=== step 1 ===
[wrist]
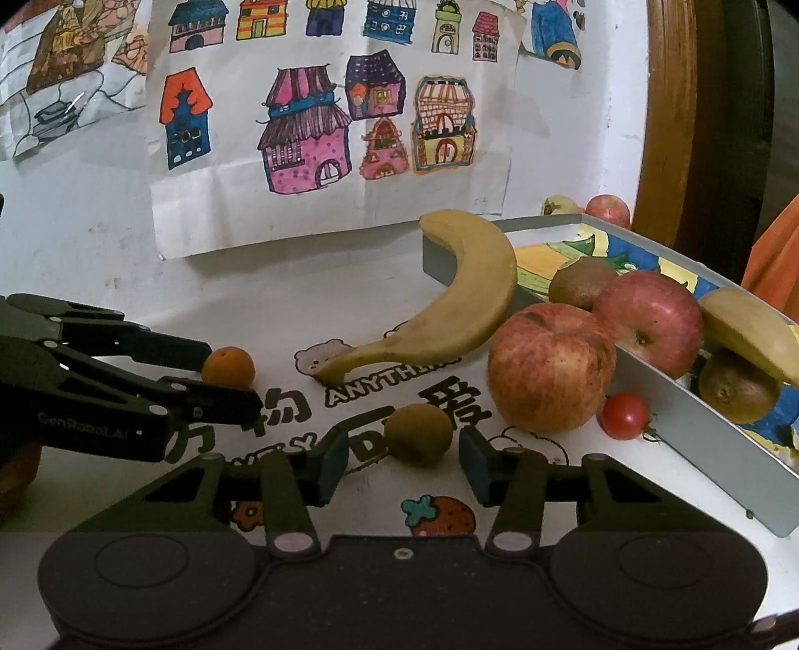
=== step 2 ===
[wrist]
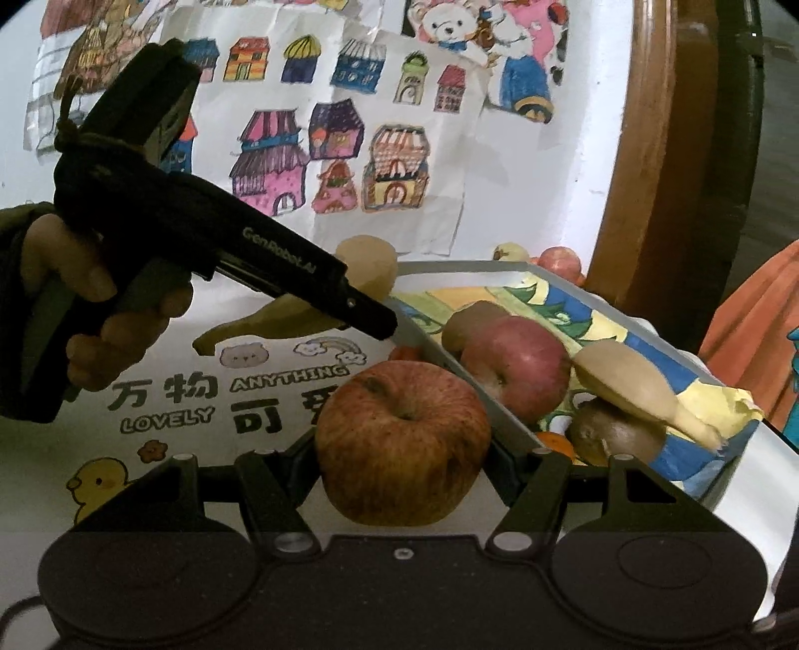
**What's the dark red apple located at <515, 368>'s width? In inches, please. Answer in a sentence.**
From the image, the width of the dark red apple located at <515, 368> is estimated at 1.8 inches.

